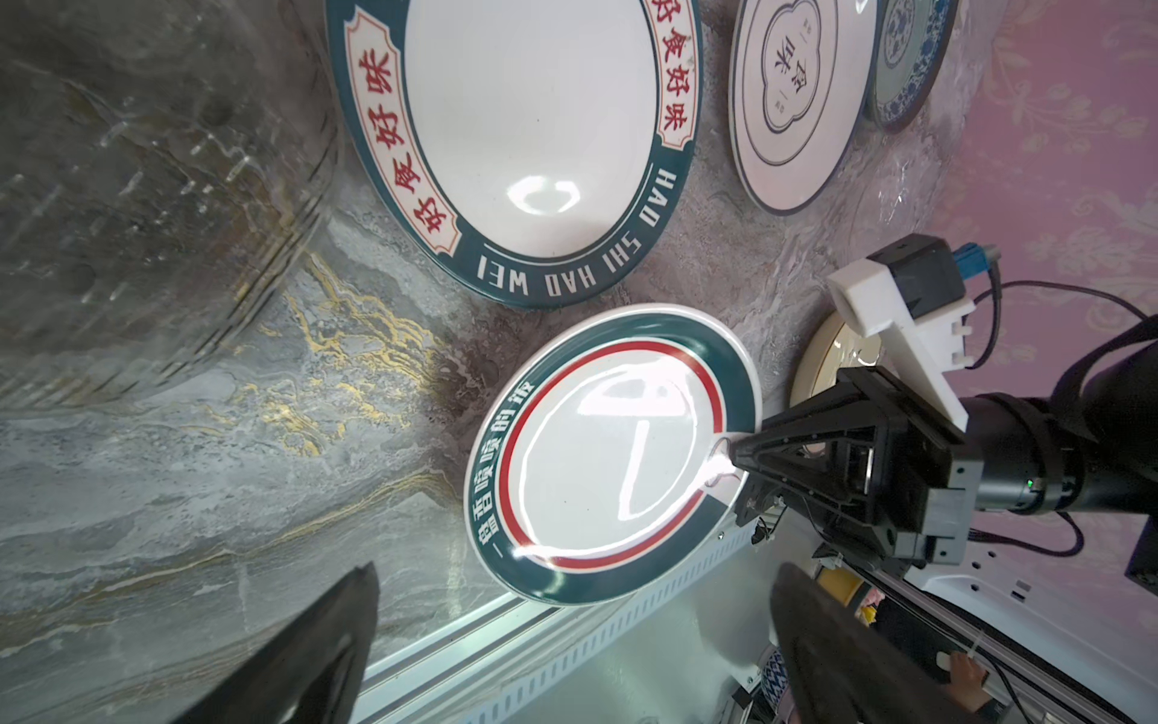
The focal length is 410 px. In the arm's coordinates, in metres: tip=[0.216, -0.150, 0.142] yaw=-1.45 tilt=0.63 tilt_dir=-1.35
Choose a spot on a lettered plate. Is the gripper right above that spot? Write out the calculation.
Lettered plate: at (520, 111)
Where the gripper would land: (404, 374)
Offset right in the picture: about 0.065 m
Offset up in the picture: about 0.105 m
Picture right, in the arm's axes = (cos(yaw), sin(yaw)) = (cos(-1.45), sin(-1.45)) = (0.121, -0.993)
Picture up, in the arm's axes = (-sin(yaw), cos(yaw)) = (0.993, 0.121)
Move = offset right * picture right + offset up * picture up = 0.065 * (0.121, -0.993) + 0.105 * (0.993, 0.121) = (0.112, -0.052) m
Target = tip + move = (0.216, -0.150) + (0.112, -0.052) = (0.328, -0.202) m
Length of the move = sqrt(0.112^2 + (-0.052)^2) = 0.123 m
Lined up (within 0.02 m)? 0.123 >= 0.02, so no
